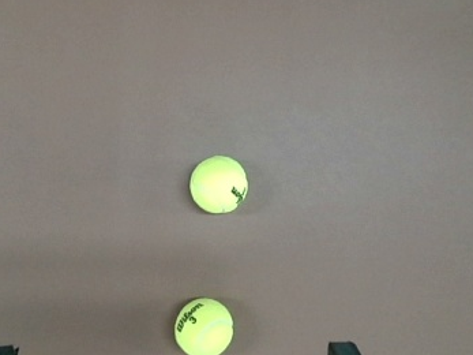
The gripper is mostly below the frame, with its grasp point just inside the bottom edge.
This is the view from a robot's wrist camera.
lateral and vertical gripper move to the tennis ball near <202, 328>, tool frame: Right by 0.01 meters and down by 0.17 meters.
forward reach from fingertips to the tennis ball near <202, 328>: 0.40 meters.
